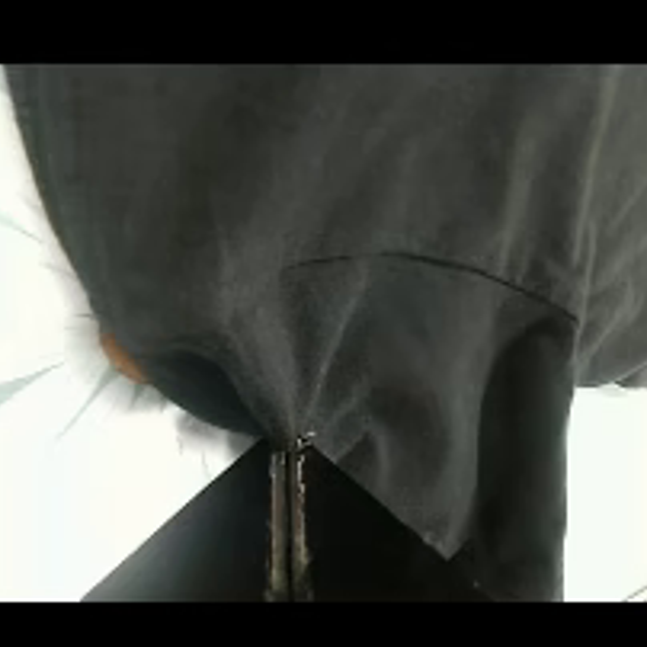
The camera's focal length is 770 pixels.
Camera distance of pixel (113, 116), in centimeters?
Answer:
~13.6 centimeters
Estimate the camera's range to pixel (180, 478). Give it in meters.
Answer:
~0.175 meters
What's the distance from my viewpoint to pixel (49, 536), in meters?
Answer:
~0.155 meters
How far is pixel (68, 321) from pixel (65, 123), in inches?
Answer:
~1.4 inches
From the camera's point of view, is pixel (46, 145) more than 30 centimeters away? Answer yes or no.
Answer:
no
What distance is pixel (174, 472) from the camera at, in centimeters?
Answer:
~17.3 centimeters
